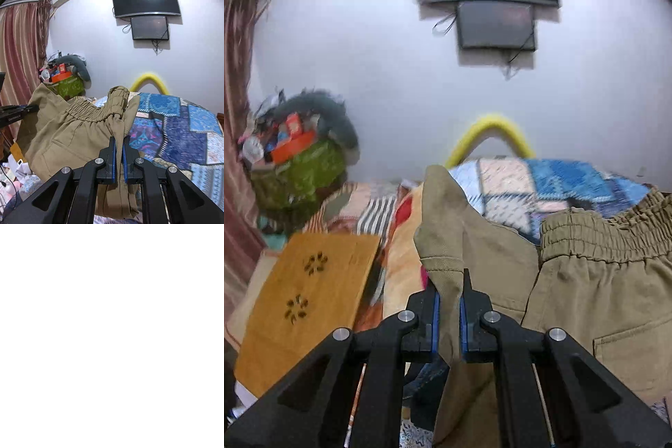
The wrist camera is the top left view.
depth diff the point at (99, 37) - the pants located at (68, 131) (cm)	97.6
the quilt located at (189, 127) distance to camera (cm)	37.1
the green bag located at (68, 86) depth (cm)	136.6
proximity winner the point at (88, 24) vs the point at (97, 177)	point at (97, 177)
